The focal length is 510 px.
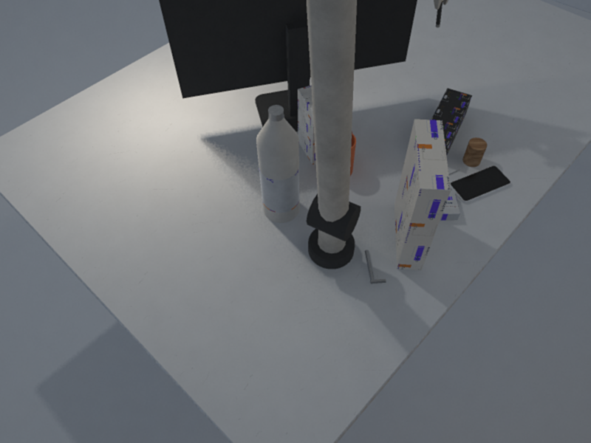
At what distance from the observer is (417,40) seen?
5.356 ft

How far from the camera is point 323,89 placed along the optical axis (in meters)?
0.710

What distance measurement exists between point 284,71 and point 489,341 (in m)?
1.291

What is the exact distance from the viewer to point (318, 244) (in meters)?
1.131

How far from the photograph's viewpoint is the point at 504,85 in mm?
1499

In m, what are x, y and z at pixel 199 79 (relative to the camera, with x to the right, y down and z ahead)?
(-0.242, -0.357, 1.279)

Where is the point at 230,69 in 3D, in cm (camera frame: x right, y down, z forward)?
(-16.4, -38.1, 127.8)

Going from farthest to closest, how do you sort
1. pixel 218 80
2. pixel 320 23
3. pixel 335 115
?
pixel 218 80
pixel 335 115
pixel 320 23

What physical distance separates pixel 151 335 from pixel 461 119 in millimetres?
921

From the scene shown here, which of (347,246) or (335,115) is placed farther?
(347,246)

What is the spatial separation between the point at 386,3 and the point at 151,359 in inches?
57.31

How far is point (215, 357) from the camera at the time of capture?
3.333ft

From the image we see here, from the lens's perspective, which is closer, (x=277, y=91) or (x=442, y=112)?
(x=442, y=112)

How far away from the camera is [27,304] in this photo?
2046 mm

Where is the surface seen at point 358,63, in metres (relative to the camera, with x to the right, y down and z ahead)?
(0.168, -0.423, 1.359)

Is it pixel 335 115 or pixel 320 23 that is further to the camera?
pixel 335 115

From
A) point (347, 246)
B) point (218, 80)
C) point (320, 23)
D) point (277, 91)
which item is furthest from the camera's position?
point (277, 91)

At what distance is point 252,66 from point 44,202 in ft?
2.022

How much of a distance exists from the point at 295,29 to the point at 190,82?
29.1 cm

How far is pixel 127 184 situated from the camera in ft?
4.228

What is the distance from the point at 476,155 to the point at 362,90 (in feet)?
1.317

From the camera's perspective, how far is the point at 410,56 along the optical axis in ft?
5.201

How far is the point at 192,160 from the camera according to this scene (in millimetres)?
1334
